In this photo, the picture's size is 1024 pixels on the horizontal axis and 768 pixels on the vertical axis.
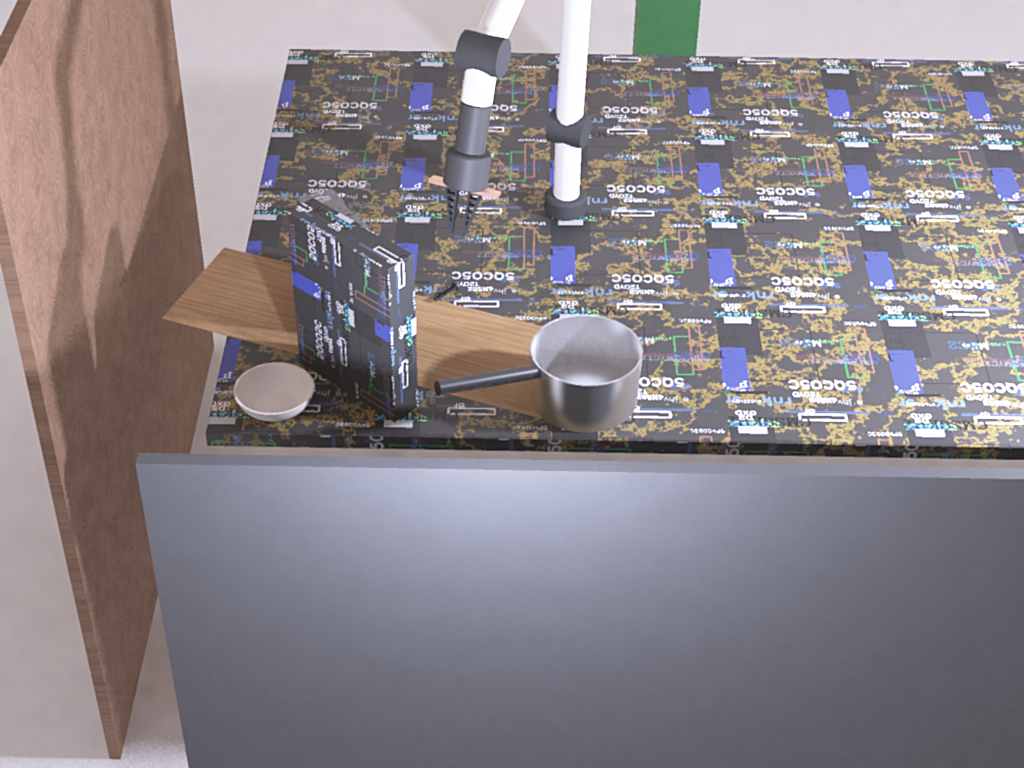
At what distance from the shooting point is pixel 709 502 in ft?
7.273

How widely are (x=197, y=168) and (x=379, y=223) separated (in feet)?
5.487

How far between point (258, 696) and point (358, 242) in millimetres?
663

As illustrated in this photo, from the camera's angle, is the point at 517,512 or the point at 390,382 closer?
the point at 517,512

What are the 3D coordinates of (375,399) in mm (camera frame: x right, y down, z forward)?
(-207, 24, 2646)

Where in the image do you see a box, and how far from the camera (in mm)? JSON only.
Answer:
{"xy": [354, 308], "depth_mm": 2562}

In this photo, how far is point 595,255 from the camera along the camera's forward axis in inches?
117.18

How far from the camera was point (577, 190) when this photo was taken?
9.971 ft

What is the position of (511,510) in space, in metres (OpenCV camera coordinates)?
(-0.001, 0.162, 2.230)

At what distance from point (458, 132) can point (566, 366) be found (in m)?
0.441

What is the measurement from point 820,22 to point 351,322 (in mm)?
3045

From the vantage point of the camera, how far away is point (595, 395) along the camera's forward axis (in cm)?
258.0

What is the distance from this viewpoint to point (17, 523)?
3.570 meters

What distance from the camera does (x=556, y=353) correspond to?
2.724 meters

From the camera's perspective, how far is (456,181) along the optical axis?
8.256 ft

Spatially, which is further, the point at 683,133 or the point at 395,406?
the point at 683,133

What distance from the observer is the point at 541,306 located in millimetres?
2866

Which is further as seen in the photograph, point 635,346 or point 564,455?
point 564,455
